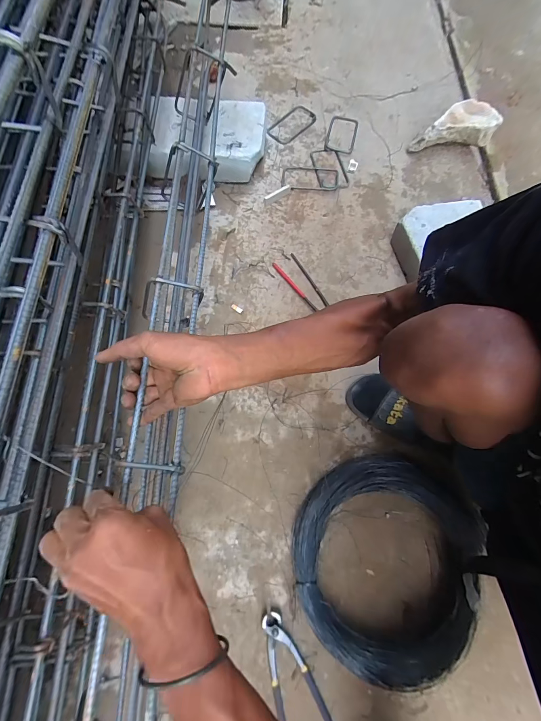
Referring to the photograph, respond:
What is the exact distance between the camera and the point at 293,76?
3.097 ft

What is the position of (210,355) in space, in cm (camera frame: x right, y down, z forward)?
(-5.8, -0.5, 30.9)

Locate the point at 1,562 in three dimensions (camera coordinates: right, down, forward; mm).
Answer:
(-211, 158, 247)

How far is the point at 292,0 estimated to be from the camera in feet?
3.281

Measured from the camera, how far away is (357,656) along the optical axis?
46.5 cm

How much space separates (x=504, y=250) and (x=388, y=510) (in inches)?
18.73

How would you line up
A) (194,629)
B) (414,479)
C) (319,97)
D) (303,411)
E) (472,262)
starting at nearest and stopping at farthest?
(194,629), (472,262), (414,479), (303,411), (319,97)

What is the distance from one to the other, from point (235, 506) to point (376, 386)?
0.348 m

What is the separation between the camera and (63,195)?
30.3cm

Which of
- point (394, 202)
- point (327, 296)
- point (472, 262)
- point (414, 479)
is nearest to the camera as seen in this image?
point (472, 262)

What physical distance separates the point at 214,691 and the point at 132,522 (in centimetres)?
11.8

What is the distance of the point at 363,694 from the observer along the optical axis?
1.613 ft

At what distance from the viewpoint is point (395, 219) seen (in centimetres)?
78.4

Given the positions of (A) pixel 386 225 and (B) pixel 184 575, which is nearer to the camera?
(B) pixel 184 575

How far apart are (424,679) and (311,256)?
774 mm

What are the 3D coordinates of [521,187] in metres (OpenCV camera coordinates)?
(0.649, -0.448, 0.820)

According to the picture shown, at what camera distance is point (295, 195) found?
0.797 metres

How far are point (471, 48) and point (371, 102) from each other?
1.270 ft

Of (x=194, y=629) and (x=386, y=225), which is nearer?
(x=194, y=629)

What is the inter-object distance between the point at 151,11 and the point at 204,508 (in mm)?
1213

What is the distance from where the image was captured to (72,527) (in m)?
0.241

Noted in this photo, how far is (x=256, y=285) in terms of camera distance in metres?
0.718

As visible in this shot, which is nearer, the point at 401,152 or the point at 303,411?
the point at 303,411
